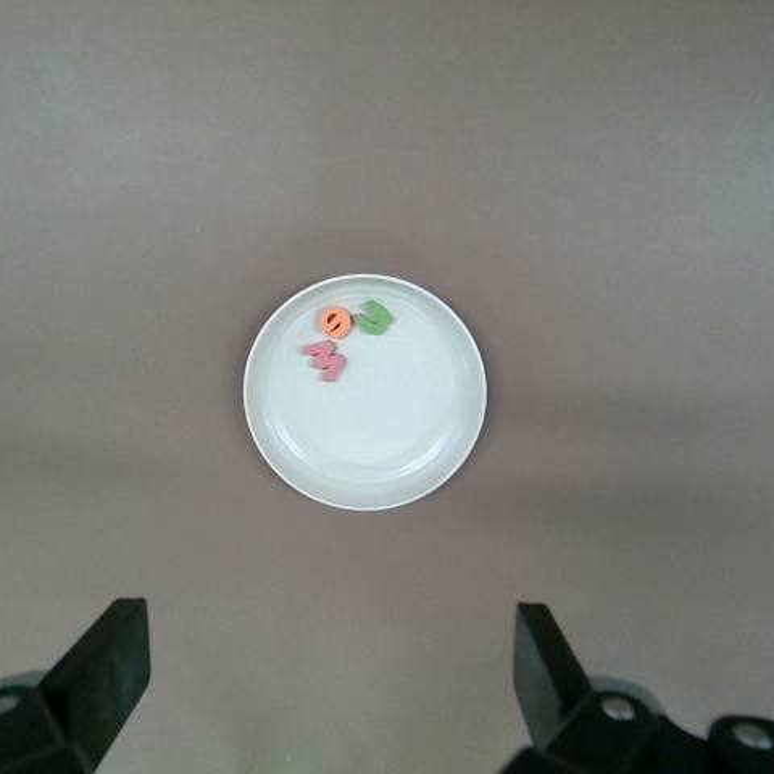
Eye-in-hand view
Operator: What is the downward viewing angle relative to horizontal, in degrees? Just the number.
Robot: 77
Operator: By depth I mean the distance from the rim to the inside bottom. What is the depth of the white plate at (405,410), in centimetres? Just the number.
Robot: 1.8
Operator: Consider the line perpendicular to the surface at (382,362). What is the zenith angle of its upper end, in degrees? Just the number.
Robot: 2
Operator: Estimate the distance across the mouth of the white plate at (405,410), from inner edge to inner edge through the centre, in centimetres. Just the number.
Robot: 18.8
